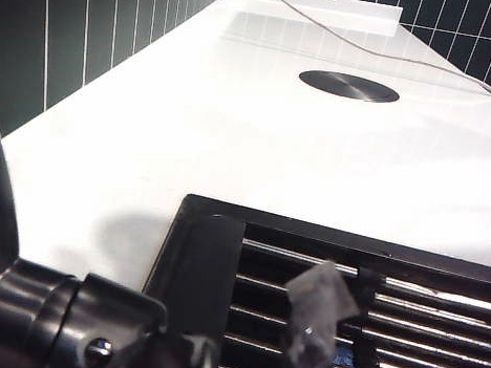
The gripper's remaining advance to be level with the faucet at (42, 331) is 0.031 meters.
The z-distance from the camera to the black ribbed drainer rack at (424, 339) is 0.351 meters.
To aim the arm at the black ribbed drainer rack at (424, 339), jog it 0.190 meters right and 0.215 meters down.
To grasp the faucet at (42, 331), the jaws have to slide left.
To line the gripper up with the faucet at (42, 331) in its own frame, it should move 0.030 meters left and 0.036 meters down.
